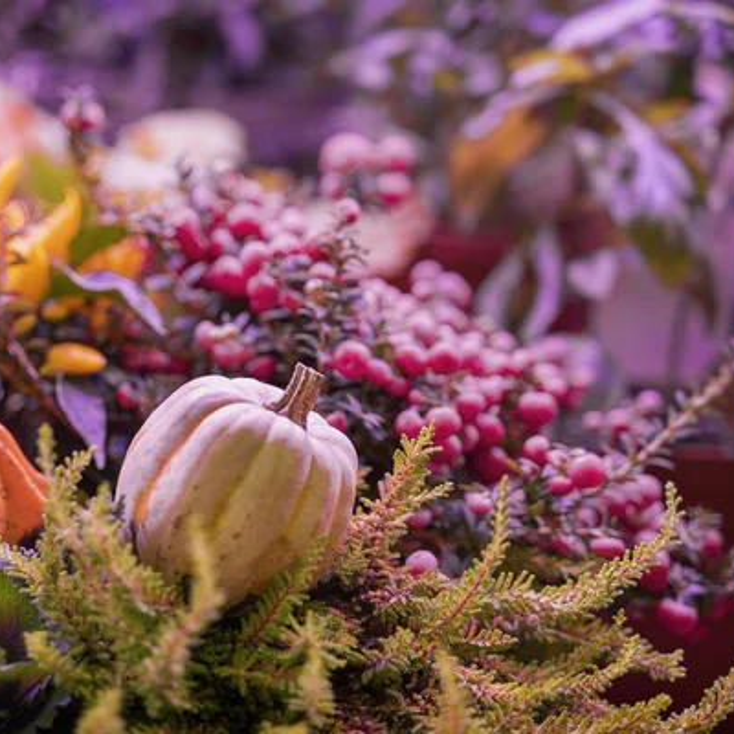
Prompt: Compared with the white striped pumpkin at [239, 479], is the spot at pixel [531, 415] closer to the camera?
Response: No

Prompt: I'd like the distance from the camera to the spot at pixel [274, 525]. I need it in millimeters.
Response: Maybe 457 mm.

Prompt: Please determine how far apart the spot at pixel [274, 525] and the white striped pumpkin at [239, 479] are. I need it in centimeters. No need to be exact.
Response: Looks like 2 cm.

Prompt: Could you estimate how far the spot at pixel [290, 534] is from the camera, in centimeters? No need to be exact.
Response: Looks like 46 cm.

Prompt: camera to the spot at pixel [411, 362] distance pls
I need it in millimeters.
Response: The spot at pixel [411, 362] sits about 555 mm away.

